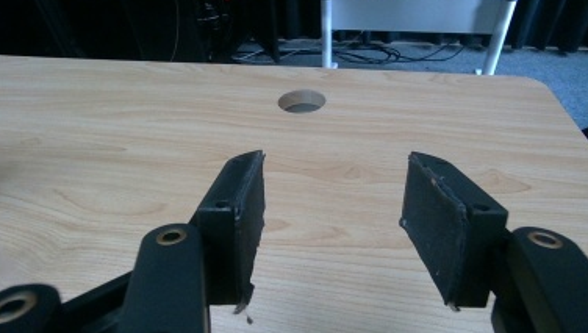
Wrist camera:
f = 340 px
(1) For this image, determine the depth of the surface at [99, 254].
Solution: 218 millimetres
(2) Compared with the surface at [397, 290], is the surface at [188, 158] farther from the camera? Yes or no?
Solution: Yes
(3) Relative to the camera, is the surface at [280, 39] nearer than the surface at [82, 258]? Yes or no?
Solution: No
